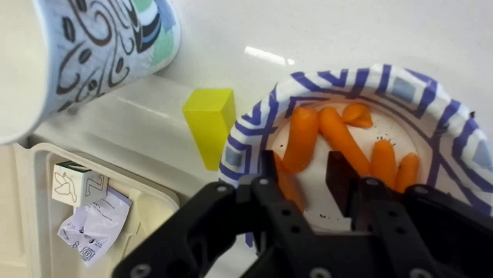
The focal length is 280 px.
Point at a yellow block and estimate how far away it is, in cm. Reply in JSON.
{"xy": [209, 127], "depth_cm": 19.1}
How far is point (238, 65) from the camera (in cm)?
19.2
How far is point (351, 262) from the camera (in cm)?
8.4
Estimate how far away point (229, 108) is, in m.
0.193
